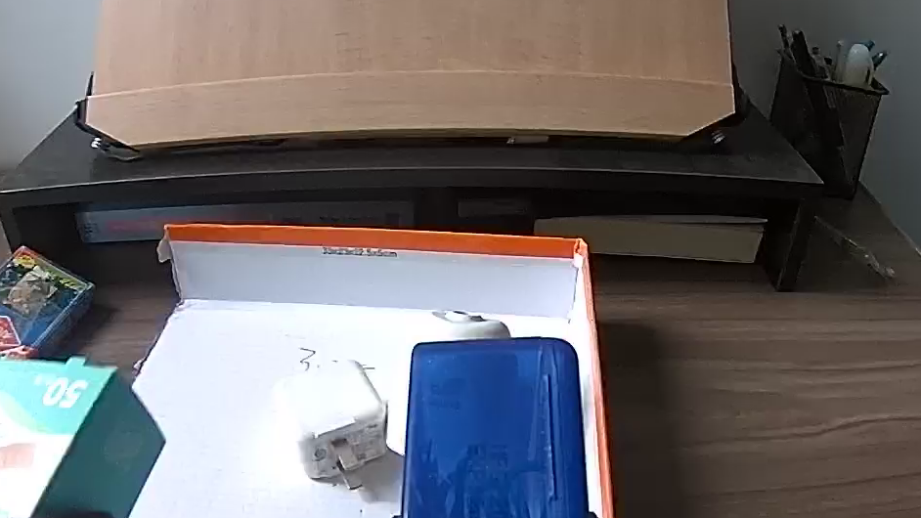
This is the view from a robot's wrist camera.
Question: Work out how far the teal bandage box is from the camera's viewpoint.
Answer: 15.1cm

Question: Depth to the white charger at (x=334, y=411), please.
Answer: 29.3cm

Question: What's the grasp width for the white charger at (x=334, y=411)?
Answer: 4.0cm

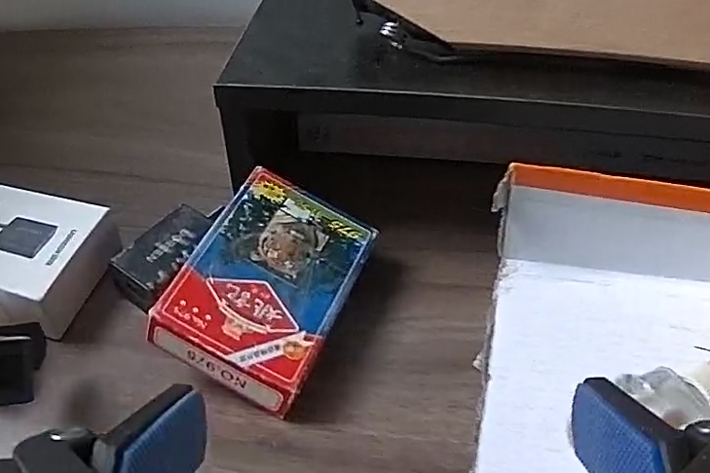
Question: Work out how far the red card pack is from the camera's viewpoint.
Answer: 26.0cm

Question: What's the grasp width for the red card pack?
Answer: 5.9cm

